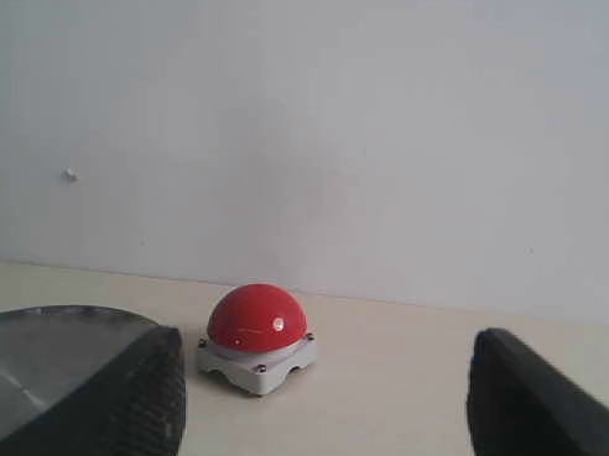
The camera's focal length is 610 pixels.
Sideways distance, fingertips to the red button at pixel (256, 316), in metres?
That's 0.056 m left.

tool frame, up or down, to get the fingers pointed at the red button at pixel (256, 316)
It's down.

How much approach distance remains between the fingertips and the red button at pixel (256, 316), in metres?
It's 0.359 m.

